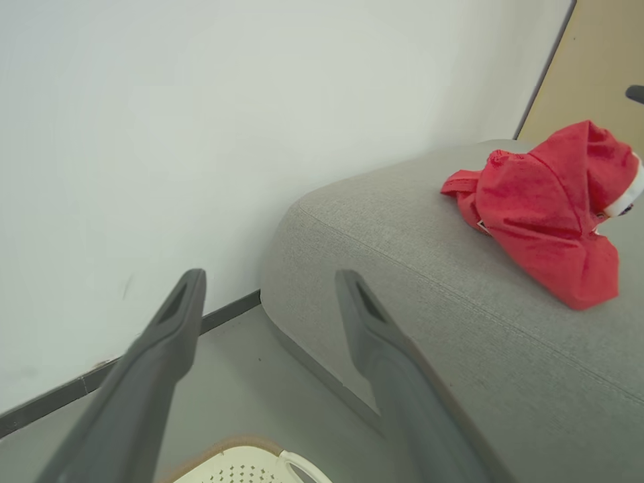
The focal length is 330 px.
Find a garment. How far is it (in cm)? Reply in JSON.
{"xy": [545, 193], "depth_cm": 32.3}
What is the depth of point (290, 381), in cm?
60.5
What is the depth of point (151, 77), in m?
0.377
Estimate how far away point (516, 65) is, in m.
1.110
